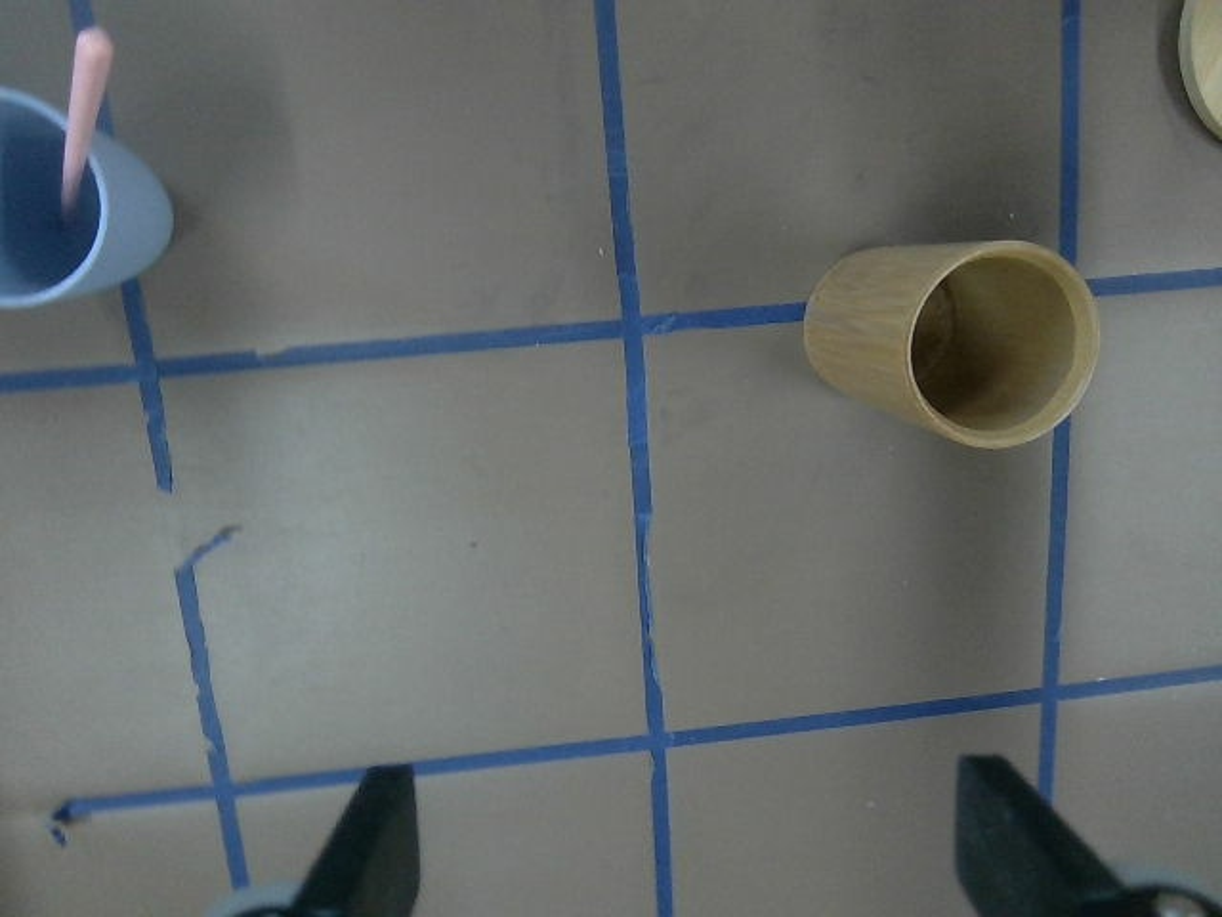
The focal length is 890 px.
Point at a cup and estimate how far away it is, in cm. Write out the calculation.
Pixel: (969, 339)
Opposite edges: (806, 344), (1098, 344)
Size in the image = 1098 - 806 = 292 px
Actual size ≈ 14.0 cm
Distance from the camera = focal length * actual size / size in the image = 890 * 14.0 / 292 = 42.7 cm
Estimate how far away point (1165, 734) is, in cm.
54.5
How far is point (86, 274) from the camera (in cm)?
33.9
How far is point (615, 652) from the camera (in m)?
0.499
